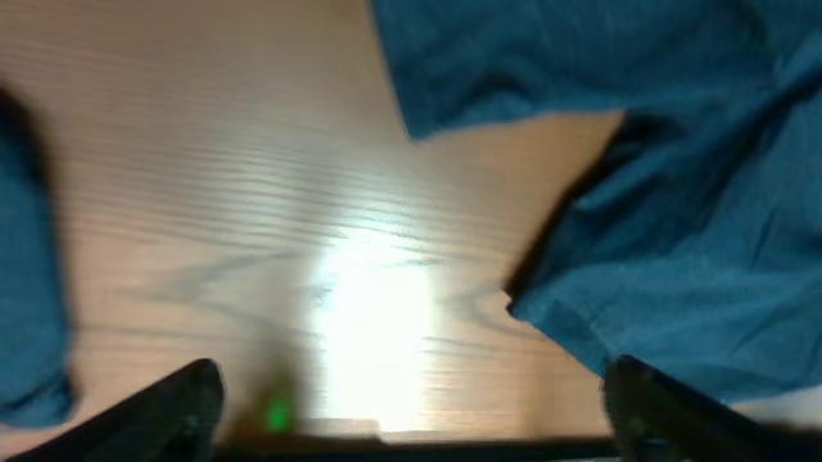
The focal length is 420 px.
**Question:** I need the approach-axis distance from the fingertips to the cloth seen at (x=35, y=395).
A) 0.311 metres
B) 0.202 metres
C) 0.131 metres
**Answer:** C) 0.131 metres

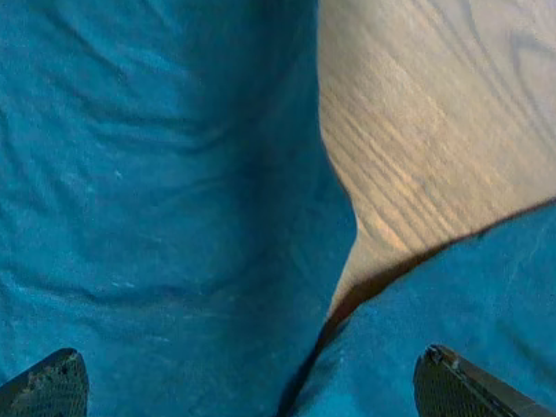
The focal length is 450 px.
**Question:** I need the approach-axis distance from the fingertips to the cloth seen at (x=146, y=240).
A) 0.347 metres
B) 0.231 metres
C) 0.520 metres
D) 0.780 metres
**Answer:** B) 0.231 metres

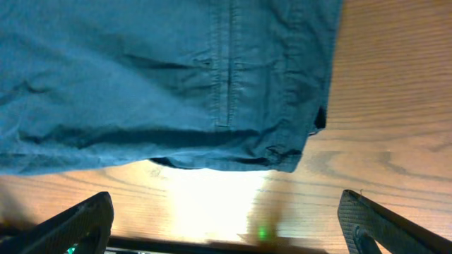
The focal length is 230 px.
**Question:** I need the approach-axis distance from the fingertips to the cloth seen at (x=181, y=83).
A) 0.327 metres
B) 0.177 metres
**Answer:** B) 0.177 metres

